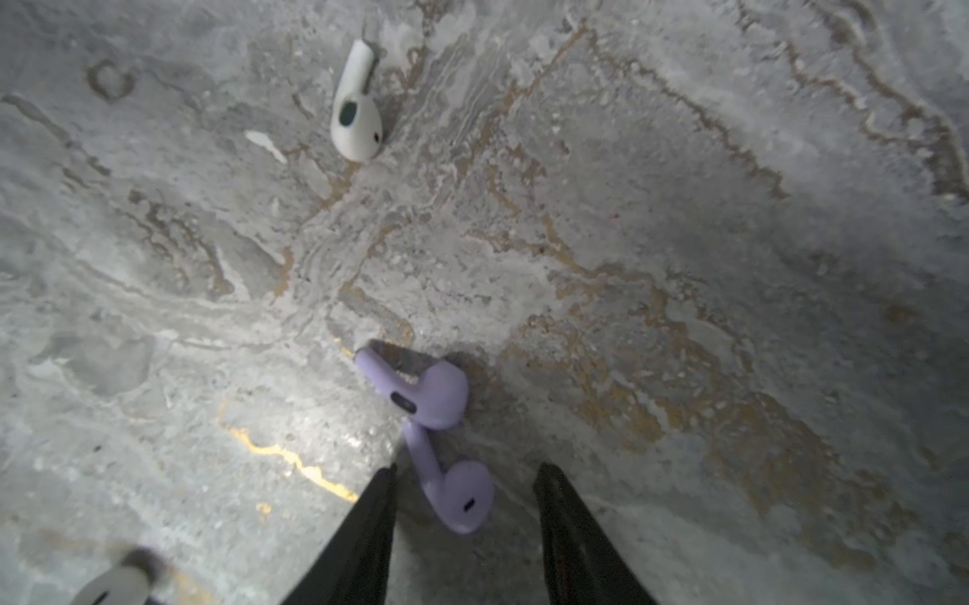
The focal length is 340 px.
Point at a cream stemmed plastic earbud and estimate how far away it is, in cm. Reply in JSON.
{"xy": [355, 122], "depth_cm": 8.5}
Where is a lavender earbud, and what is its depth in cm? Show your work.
Pixel: (459, 490)
Endpoints: (421, 487), (468, 460)
Size in pixels = √((468 − 421)² + (487 − 460)²) = 54 px
True size ≈ 1.5 cm
Depth = focal length × true size / size in pixels = 340 × 1.5 / 54 = 9.4 cm
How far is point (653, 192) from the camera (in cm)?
9.8
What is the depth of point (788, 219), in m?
0.097
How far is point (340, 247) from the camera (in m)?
0.100
